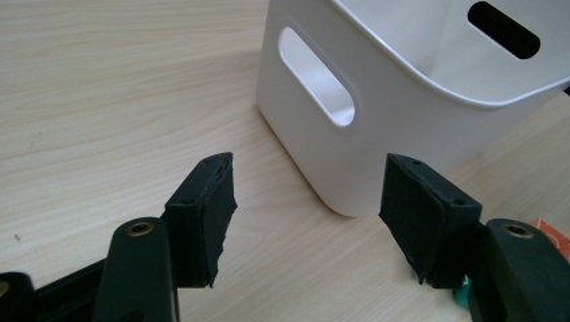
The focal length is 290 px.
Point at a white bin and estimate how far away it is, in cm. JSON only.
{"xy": [389, 78], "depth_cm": 14.0}
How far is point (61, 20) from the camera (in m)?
0.311
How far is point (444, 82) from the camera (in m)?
0.364
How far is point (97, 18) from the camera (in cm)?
32.7
